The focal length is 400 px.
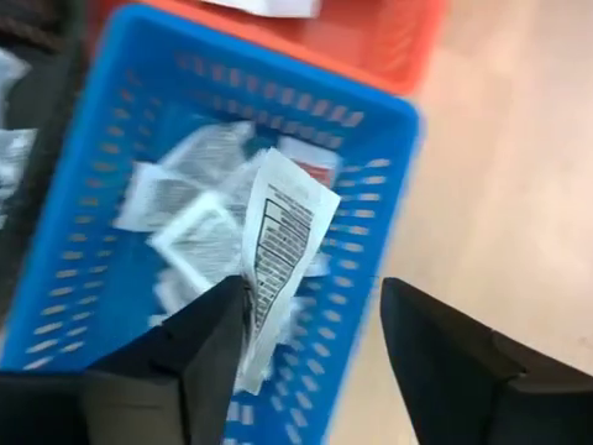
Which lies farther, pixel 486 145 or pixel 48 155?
pixel 486 145

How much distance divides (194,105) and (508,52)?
0.163 metres

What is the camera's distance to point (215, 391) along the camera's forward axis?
0.077 metres

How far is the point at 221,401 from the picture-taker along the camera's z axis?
0.269ft

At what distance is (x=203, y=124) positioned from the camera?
0.593 ft

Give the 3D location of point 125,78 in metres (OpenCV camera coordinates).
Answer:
(-0.061, -0.051, 0.138)

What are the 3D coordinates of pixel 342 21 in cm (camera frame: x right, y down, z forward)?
(2.2, -9.7, 19.5)

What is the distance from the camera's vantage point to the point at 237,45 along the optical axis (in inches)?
5.17

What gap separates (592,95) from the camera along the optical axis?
0.221 m

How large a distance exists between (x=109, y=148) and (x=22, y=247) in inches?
1.93

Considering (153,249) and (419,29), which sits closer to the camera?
(419,29)

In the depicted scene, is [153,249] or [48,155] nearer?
[48,155]

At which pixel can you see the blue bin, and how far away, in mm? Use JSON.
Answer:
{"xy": [98, 258], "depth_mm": 163}

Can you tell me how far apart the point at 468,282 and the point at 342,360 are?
0.099m

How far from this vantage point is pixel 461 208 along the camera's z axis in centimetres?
20.8

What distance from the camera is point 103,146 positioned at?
13.9cm

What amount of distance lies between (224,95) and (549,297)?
19.3cm

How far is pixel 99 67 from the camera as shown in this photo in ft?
0.415

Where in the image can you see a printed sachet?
(283, 241)
